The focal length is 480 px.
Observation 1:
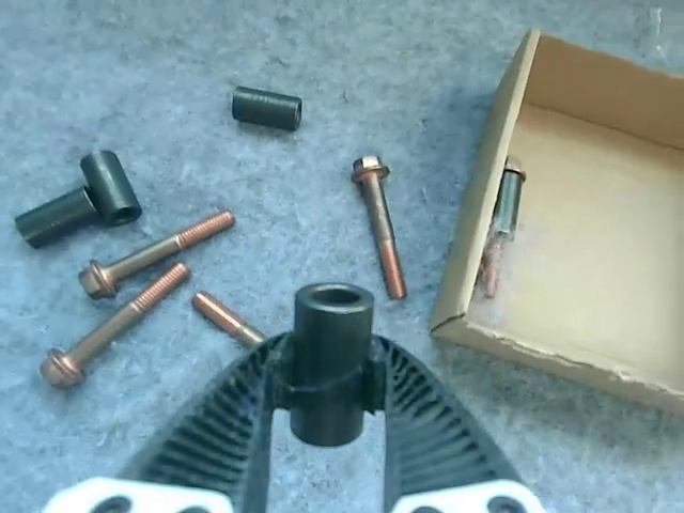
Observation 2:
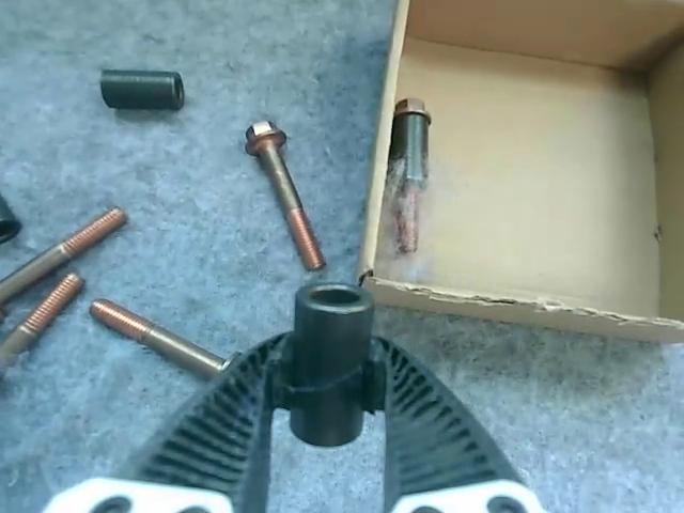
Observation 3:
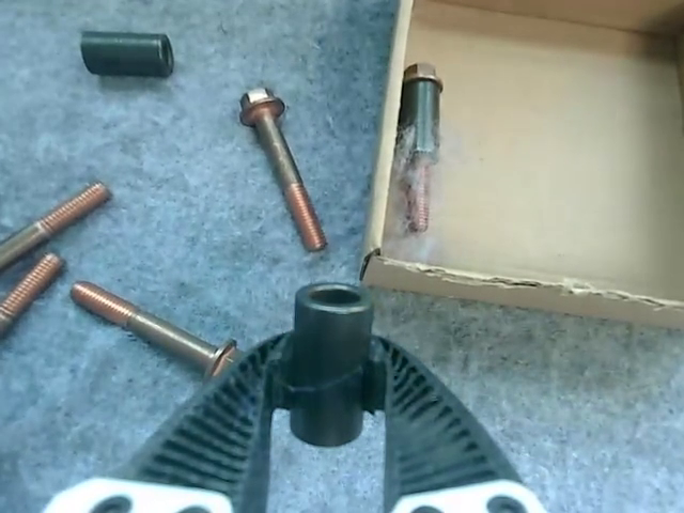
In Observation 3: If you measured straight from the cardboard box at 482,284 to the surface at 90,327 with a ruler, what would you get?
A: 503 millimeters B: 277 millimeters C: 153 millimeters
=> C: 153 millimeters
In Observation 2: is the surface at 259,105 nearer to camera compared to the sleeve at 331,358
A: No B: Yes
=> A: No
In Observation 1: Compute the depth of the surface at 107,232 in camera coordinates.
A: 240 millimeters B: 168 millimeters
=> A: 240 millimeters
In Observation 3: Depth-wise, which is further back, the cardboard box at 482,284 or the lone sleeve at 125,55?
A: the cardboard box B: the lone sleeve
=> B: the lone sleeve
